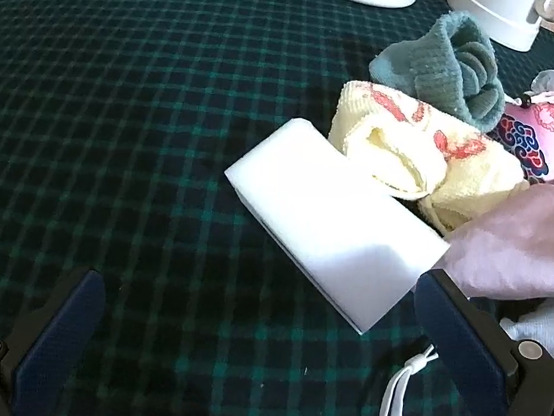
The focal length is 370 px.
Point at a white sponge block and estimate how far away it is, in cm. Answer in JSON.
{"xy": [335, 229], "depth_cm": 13.1}
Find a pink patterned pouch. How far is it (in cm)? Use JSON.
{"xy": [550, 140], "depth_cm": 16.9}
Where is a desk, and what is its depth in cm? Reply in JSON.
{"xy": [91, 92], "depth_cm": 20.9}
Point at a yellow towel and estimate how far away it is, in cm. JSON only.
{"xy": [413, 146], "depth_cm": 16.3}
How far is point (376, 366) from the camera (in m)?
0.128
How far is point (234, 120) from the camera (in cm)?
20.6
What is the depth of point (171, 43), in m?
0.249
